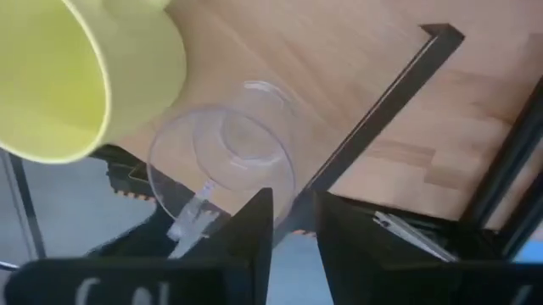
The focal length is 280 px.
TCP approach offset of the yellow-green mug at column 69, row 76 ... 79 mm.
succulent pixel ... Not in this picture.
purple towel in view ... No.
